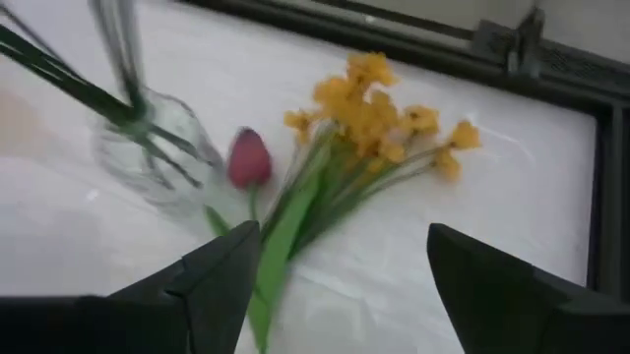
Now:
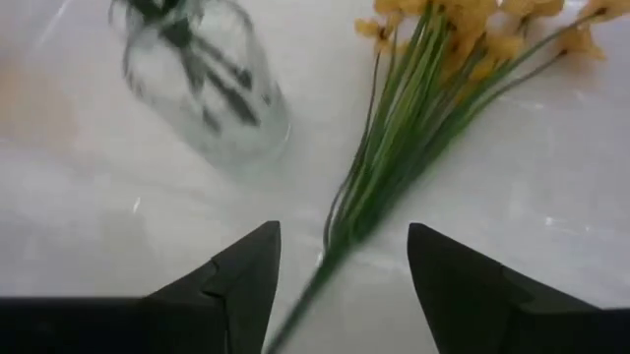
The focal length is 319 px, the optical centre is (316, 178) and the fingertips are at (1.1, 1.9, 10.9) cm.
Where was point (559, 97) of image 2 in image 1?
[426, 196]
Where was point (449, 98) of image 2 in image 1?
[349, 182]
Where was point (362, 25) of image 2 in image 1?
[291, 117]
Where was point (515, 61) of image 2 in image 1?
[399, 164]
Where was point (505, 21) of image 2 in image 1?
[398, 134]
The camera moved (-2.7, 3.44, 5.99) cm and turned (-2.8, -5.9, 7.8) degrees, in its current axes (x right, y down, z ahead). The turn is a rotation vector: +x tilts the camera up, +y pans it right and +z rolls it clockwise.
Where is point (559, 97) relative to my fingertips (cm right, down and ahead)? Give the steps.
In image 1: (426, 196)
Lens distortion: small
Without the rotation = (426, 196) rotated by (2.8, 5.9, -7.8) degrees = (465, 163)
Shift in x = 465 - 559 = -94 px
Pixels from centre = 465 - 316 = 149 px
Depth = (focal length × move right - pixels from centre × move ahead) / shift = (319 × (-2.7) - 149 × 5.99) / (-94) = (-861.3 - 892.51) / (-94) = -1753.81 / (-94) = 18.7 cm
Right of the camera ≈ 14.4 cm
Down from the camera ≈ -4.8 cm
Offset = (right, down, depth) - fingertips = (14.4, -4.8, 18.7) - (1.1, 1.9, 10.9) = (13.3, -6.7, 7.8) cm
Between the fingers? no
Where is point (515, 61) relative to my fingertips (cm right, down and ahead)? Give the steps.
In image 1: (399, 164)
Lens distortion: small
Without the rotation = (399, 164) rotated by (2.8, 5.9, -7.8) degrees = (432, 134)
Shift in x = 432 - 515 = -83 px
Pixels from centre = 432 - 316 = 116 px
Depth = (focal length × move right - pixels from centre × move ahead) / shift = (319 × (-2.7) - 116 × 5.99) / (-83) = (-861.3 - 694.84) / (-83) = -1556.14 / (-83) = 18.7 cm
Right of the camera = (x - centre x) × depth / focal length = (515 - 316) × 18.7 / 319 = 11.7 cm
Down from the camera = (y - centre y) × depth / focal length = (61 - 178) × 18.7 / 319 = -6.9 cm
Offset = (right, down, depth) - fingertips = (11.7, -6.9, 18.7) - (1.1, 1.9, 10.9) = (10.6, -8.8, 7.8) cm
Between the fingers? no
